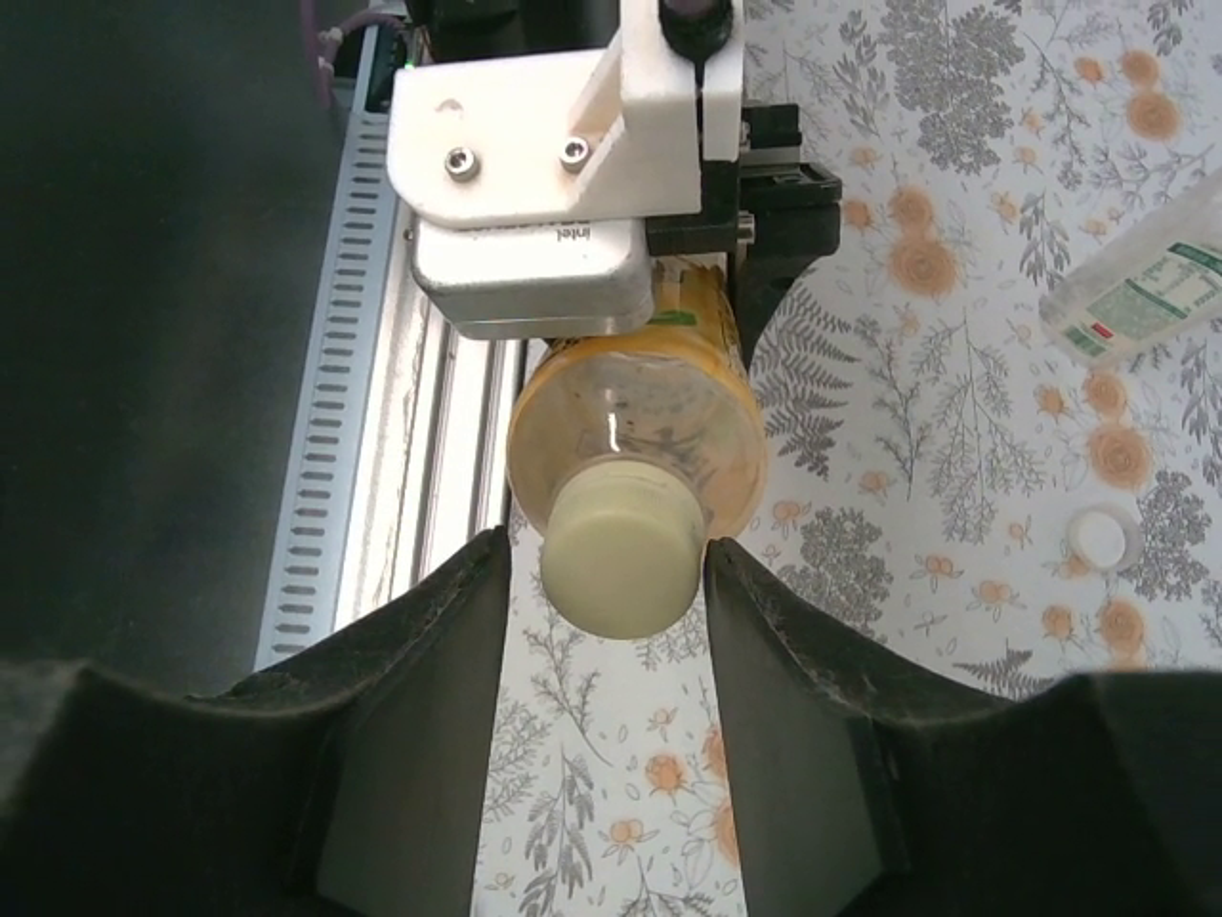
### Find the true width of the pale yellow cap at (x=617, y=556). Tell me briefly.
2.9 cm

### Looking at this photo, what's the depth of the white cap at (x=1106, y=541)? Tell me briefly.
Somewhere near 45.5 cm.

